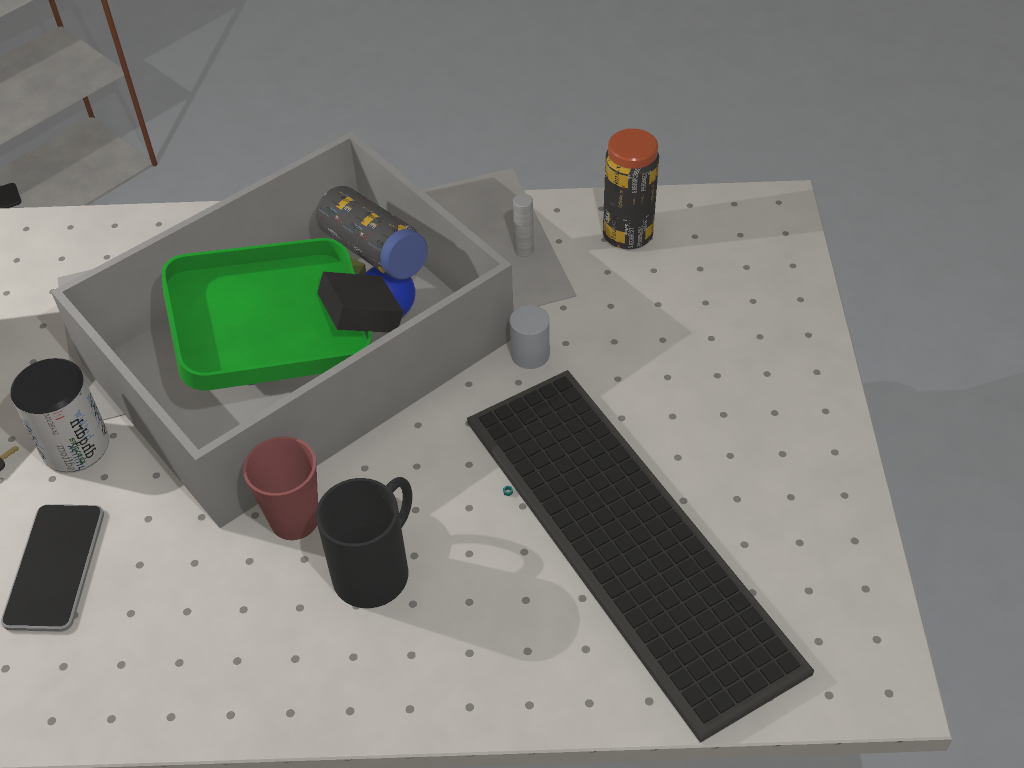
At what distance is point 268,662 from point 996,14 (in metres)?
2.652

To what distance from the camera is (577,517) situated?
52.47 inches

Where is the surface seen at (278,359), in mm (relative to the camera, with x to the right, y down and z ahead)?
(-248, -26, 1388)

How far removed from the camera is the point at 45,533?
1.348m

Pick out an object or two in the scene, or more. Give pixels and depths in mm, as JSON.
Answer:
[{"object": "jar", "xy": [630, 188], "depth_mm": 1517}, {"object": "can", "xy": [60, 414], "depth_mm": 1331}]

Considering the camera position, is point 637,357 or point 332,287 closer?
point 332,287

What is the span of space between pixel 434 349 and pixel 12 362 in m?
0.502

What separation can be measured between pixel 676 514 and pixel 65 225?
869 millimetres

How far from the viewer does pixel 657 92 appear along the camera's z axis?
301.6cm

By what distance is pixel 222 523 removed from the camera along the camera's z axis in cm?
135.2

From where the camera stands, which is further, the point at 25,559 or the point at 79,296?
the point at 79,296

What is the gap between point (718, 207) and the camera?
1644 millimetres

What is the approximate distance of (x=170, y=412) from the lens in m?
1.451

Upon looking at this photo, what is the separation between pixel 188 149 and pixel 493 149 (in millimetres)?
686

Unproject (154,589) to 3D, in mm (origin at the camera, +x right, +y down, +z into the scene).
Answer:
(-359, 207, 1311)

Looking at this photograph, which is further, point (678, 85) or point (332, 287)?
point (678, 85)

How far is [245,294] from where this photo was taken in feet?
4.687

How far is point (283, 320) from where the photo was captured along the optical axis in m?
1.417
